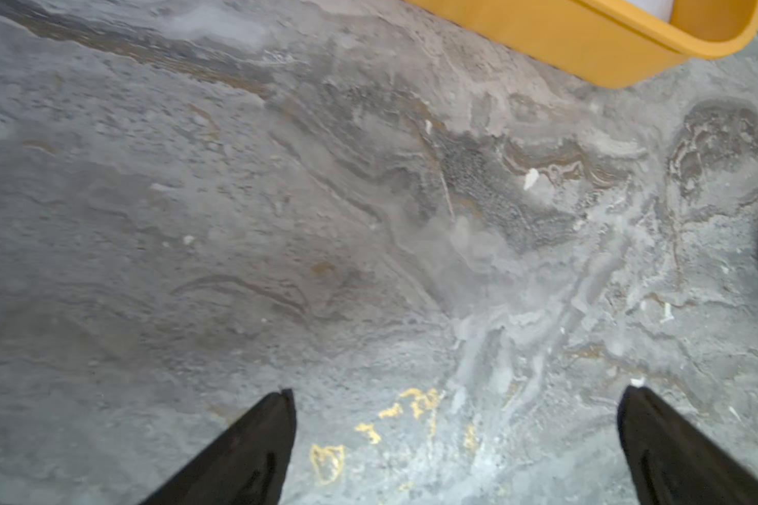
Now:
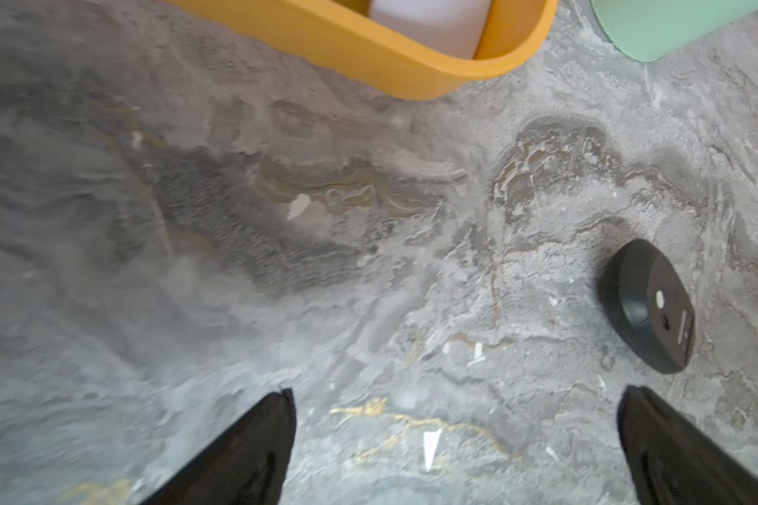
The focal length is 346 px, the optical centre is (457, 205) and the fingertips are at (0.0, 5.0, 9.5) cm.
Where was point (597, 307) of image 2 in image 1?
out of view
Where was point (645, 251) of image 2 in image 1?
out of view
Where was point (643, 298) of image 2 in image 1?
out of view
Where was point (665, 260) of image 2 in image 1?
out of view
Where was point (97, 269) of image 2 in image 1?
[411, 224]
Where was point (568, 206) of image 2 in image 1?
[730, 181]
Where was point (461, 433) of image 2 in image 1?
[659, 383]
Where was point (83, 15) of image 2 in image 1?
[394, 35]
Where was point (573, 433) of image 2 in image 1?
[751, 396]
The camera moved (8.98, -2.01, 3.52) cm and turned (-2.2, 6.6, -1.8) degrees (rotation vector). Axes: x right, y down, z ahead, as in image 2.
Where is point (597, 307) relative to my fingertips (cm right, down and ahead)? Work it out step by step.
In image 1: out of view, so can't triangulate
Depth ≈ 23.2 cm
Right of the camera ≈ 9.4 cm
Down from the camera ≈ 6.4 cm
Offset = (right, down, depth) - fingertips = (9.4, 6.4, 23.2) - (0.0, 5.0, 9.5) = (9.4, 1.4, 13.7) cm
Between the fingers? no
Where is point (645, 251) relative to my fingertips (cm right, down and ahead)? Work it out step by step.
In image 1: out of view, so can't triangulate
Depth ≈ 21.9 cm
Right of the camera ≈ 12.0 cm
Down from the camera ≈ 2.7 cm
Offset = (right, down, depth) - fingertips = (12.0, 2.7, 21.9) - (0.0, 5.0, 9.5) = (12.0, -2.3, 12.4) cm
Between the fingers? no
